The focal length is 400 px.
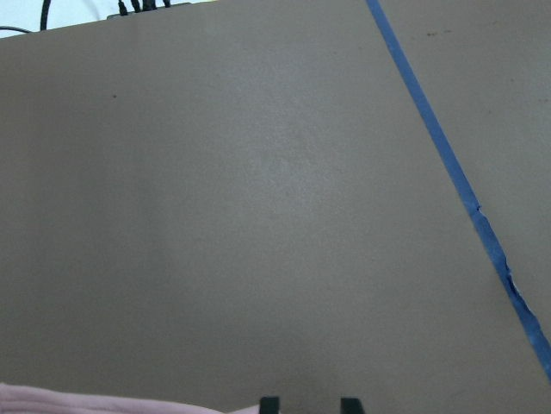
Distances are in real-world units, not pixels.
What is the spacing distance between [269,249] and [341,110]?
117mm

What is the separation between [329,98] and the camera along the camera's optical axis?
29.3cm

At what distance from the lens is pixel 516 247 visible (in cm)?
24.9

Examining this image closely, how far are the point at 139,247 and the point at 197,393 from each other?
0.092 metres

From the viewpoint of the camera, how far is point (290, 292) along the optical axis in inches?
9.24

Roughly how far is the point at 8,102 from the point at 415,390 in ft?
1.074

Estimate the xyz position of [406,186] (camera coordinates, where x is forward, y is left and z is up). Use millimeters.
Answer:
(265, -87, 13)

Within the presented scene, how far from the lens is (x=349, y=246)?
247 millimetres

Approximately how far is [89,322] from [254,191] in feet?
0.407

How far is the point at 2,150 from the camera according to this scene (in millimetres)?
269

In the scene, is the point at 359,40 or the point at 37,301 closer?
the point at 37,301

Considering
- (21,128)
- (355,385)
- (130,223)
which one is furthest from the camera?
(21,128)

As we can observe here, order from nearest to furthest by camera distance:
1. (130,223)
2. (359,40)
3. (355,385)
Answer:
(355,385) → (130,223) → (359,40)

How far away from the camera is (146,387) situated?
0.212 meters

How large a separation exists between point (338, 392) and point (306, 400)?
0.018m

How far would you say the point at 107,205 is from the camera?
0.254 m

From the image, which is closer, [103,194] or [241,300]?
[241,300]

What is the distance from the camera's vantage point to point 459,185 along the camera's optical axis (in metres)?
0.266

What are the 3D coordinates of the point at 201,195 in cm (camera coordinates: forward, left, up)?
(25.9, 4.9, 0.7)

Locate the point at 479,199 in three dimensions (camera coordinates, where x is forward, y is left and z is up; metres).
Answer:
(0.262, -0.134, 0.004)

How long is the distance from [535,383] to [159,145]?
0.881ft

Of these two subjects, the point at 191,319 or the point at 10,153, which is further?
the point at 10,153

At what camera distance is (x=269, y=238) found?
248mm
